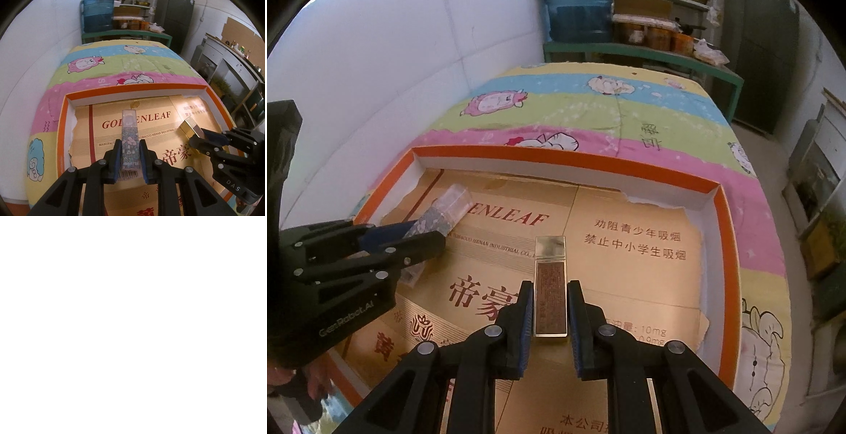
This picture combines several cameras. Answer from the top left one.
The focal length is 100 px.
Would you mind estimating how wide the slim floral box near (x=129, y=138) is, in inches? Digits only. 0.8
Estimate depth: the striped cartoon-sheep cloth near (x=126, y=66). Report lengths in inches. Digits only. 9.7
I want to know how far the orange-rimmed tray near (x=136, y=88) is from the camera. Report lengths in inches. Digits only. 6.3
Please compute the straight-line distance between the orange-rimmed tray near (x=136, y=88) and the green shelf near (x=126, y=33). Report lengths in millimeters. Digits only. 787
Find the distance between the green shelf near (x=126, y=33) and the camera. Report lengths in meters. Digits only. 0.630
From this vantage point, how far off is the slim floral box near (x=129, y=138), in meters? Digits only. 0.113
